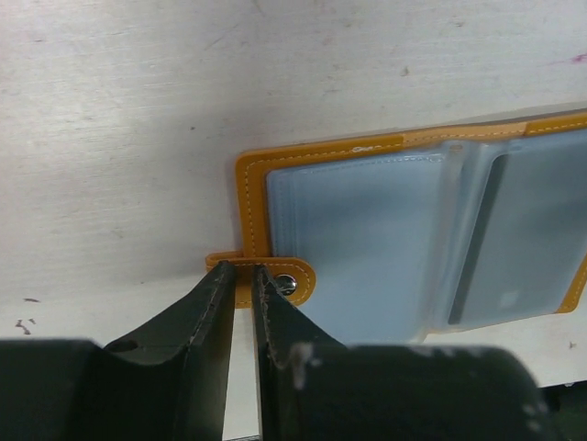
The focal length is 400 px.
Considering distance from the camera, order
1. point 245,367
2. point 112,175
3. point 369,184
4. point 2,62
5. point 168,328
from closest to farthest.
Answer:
1. point 168,328
2. point 2,62
3. point 112,175
4. point 369,184
5. point 245,367

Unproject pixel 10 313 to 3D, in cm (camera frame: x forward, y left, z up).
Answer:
(14.7, 11.3, -3.7)

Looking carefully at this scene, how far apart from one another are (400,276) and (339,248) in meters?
0.034

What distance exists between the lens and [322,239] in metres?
0.155

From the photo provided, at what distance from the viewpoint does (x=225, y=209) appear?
14.3 centimetres

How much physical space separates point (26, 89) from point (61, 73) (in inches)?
0.46

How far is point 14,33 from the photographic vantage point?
0.329 ft

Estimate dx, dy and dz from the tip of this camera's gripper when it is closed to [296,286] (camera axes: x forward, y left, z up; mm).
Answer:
(9, -21, -7)

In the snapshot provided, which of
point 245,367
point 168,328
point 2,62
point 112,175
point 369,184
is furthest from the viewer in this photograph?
point 245,367

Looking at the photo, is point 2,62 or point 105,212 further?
point 105,212

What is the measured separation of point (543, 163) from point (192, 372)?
153 mm

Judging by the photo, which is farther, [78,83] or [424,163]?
[424,163]

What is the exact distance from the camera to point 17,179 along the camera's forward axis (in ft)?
0.395

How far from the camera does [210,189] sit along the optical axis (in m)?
0.137

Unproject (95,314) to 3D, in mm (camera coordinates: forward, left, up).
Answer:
(156, 82, -39)

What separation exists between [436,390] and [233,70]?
108mm

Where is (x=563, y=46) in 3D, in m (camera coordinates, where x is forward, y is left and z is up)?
(0.138, -0.088, 0.057)

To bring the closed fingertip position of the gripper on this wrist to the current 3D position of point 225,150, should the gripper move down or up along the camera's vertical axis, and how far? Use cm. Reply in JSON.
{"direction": "up", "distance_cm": 4.2}

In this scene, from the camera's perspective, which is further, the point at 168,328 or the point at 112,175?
the point at 112,175

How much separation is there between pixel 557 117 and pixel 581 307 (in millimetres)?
119

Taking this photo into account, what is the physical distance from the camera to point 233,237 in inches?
5.91

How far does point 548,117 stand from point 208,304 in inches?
5.41

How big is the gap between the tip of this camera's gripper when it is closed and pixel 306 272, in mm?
26

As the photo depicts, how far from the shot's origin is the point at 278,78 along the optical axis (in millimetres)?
123

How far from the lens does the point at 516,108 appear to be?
0.146m

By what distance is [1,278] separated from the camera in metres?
0.138

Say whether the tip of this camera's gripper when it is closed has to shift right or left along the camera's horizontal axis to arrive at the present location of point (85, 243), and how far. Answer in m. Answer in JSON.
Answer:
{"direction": "left", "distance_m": 0.056}
